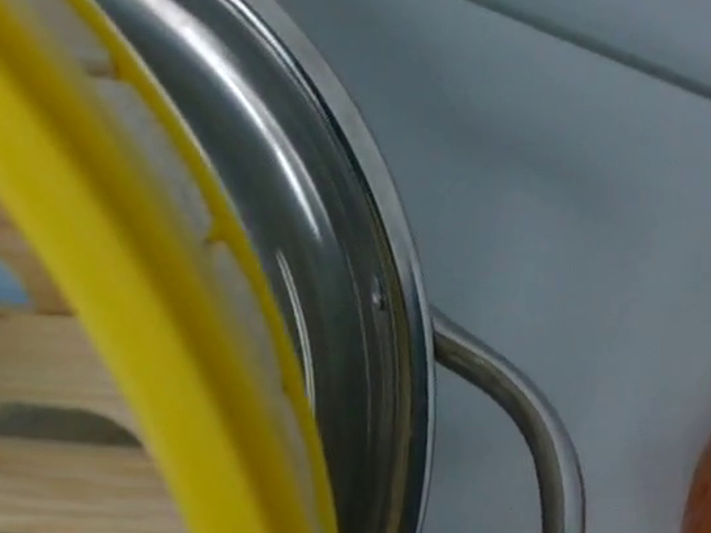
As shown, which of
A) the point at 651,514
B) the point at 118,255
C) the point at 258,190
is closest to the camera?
the point at 118,255

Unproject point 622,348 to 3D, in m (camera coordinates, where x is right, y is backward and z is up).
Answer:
(0.074, -0.334, -0.023)

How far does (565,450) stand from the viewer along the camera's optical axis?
0.253 metres

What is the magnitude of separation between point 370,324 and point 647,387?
98 mm

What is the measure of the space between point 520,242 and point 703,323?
0.054 metres

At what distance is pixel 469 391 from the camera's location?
331 millimetres

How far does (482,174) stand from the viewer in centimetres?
34.6

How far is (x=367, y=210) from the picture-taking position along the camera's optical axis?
0.886 feet

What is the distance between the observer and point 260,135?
0.935 ft

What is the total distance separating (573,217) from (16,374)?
0.779 feet

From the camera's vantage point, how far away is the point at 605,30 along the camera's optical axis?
0.356 metres

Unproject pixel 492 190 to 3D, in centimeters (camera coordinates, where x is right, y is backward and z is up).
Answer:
(3.9, -34.5, 2.2)

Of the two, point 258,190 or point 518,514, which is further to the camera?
point 518,514

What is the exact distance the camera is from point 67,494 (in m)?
0.128

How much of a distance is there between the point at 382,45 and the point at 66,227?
0.297 m

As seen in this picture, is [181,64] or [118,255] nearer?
[118,255]

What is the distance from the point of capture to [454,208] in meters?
0.344

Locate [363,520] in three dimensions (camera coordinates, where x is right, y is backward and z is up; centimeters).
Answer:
(0.2, -26.4, -5.7)

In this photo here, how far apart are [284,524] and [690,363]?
0.276 m

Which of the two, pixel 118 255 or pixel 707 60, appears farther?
pixel 707 60

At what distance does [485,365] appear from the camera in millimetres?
264

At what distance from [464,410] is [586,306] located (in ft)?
0.147

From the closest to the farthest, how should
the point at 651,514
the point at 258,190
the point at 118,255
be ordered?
1. the point at 118,255
2. the point at 258,190
3. the point at 651,514
